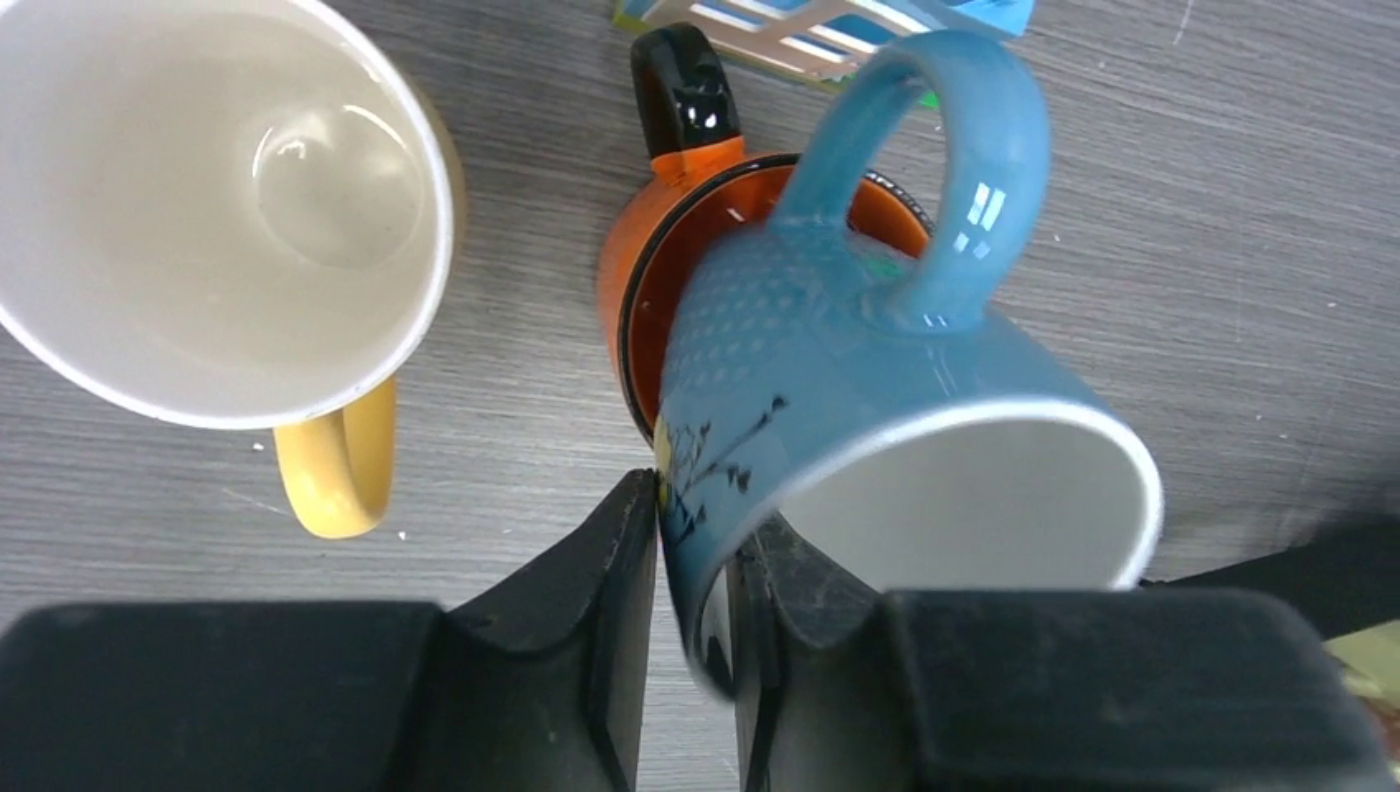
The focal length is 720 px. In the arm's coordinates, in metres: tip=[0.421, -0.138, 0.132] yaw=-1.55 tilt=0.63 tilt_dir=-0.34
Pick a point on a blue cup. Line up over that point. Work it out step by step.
Blue cup: at (826, 365)
Spot straight below the gripper: (612, 364)
Gap right in the image ≈ 0.012 m
Gap up in the image ≈ 0.034 m
Image right, in the arm's axes = (cos(yaw), sin(yaw)) = (cos(-1.55), sin(-1.55)) = (0.021, -1.000)
Image up, in the arm's axes = (-sin(yaw), cos(yaw)) = (1.000, 0.021)
Move = gap right · image right + gap up · image up = 0.012 · (0.021, -1.000) + 0.034 · (1.000, 0.021) = (0.034, -0.011) m
Target = tip + move = (0.421, -0.138) + (0.034, -0.011) = (0.455, -0.149) m
Length of the move = √(0.034² + (-0.011)²) = 0.036 m
Lined up already (within 0.02 m)? 0.036 ≥ 0.02, so no
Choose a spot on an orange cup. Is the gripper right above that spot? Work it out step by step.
Orange cup: at (631, 306)
Spot straight below the gripper: (612, 364)
Gap right in the image ≈ -0.007 m, ignoring height (the point only appears right of the landing spot because of the viewpoint)
Gap up in the image ≈ 0.034 m
Image right, in the arm's axes = (cos(yaw), sin(yaw)) = (cos(-1.55), sin(-1.55)) = (0.021, -1.000)
Image up, in the arm's axes = (-sin(yaw), cos(yaw)) = (1.000, 0.021)
Move = gap right · image right + gap up · image up = -0.007 · (0.021, -1.000) + 0.034 · (1.000, 0.021) = (0.034, 0.008) m
Target = tip + move = (0.421, -0.138) + (0.034, 0.008) = (0.455, -0.130) m
Length of the move = √(0.034² + 0.008²) = 0.035 m
Lined up (within 0.02 m)? 0.035 ≥ 0.02, so no
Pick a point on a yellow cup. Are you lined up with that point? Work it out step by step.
Yellow cup: at (165, 165)
Spot straight below the gripper: (612, 364)
Gap right in the image ≈ -0.098 m
Gap up in the image ≈ 0.064 m
Image right, in the arm's axes = (cos(yaw), sin(yaw)) = (cos(-1.55), sin(-1.55)) = (0.021, -1.000)
Image up, in the arm's axes = (-sin(yaw), cos(yaw)) = (1.000, 0.021)
Move = gap right · image right + gap up · image up = -0.098 · (0.021, -1.000) + 0.064 · (1.000, 0.021) = (0.062, 0.099) m
Target = tip + move = (0.421, -0.138) + (0.062, 0.099) = (0.483, -0.039) m
Length of the move = √(0.062² + 0.099²) = 0.117 m
Lined up (within 0.02 m)? 0.117 ≥ 0.02, so no
